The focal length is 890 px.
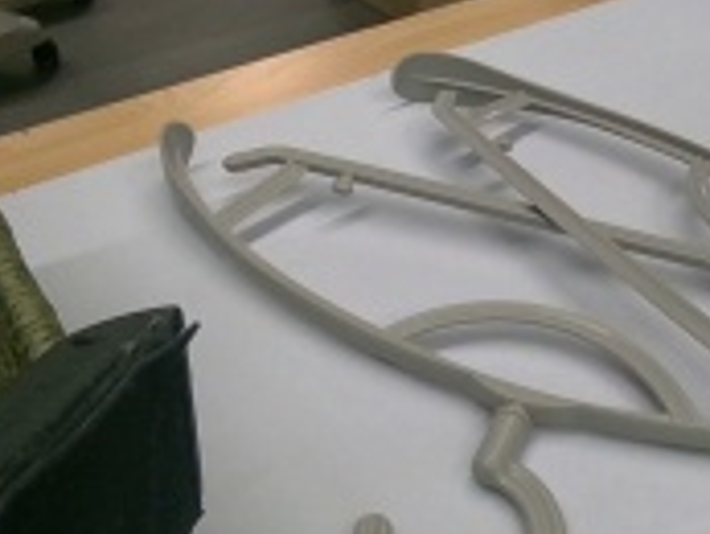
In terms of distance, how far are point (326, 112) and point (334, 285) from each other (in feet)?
0.474

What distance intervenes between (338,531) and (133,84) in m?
1.690

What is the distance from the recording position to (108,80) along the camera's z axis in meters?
1.883

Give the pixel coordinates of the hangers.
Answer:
(519,400)

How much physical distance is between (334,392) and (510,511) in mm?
82

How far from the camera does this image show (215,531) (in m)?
0.286

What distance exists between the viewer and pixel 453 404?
31.6cm

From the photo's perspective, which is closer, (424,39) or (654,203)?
(654,203)

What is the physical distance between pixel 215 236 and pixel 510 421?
16.4 centimetres

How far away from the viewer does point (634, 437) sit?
294 millimetres

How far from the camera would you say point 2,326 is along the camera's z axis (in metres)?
0.355

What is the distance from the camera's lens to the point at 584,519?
273 millimetres

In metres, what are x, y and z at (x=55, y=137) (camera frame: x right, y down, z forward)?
(-0.161, -0.071, 0.519)

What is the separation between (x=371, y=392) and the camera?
326 millimetres

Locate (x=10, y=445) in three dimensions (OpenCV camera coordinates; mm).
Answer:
(-26, 14, 72)

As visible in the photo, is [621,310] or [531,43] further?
[531,43]

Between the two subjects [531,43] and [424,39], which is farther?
[424,39]

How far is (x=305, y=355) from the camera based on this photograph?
0.343 meters
